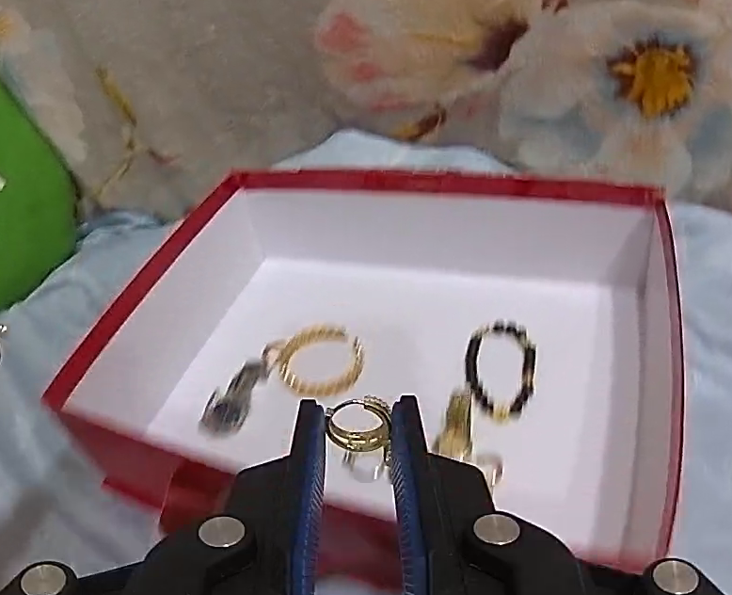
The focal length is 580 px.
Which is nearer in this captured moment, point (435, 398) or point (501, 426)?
point (501, 426)

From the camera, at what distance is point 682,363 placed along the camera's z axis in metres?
0.236

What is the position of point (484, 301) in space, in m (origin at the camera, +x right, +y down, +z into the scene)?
(0.085, 0.003, 0.416)

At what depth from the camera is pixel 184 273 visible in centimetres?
41.1

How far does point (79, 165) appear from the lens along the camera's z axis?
577 mm

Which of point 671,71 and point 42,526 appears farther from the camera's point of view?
point 671,71

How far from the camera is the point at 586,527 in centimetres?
27.8

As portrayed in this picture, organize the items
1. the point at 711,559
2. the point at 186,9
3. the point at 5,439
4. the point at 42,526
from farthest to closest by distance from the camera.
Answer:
the point at 186,9
the point at 5,439
the point at 42,526
the point at 711,559

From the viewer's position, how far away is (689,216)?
15.60 inches

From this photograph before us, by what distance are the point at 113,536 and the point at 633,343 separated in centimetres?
35.5

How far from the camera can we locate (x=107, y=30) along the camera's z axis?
17.66 inches

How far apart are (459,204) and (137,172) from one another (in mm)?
360

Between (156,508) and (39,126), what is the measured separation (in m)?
0.446

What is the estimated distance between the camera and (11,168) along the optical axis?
530mm

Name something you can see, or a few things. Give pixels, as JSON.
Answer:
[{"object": "gold ring", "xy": [357, 426]}]

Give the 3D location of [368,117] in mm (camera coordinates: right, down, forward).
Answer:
(2, -150, 471)

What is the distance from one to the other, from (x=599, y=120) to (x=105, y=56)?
0.435 meters

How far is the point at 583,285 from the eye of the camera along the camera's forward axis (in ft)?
1.329
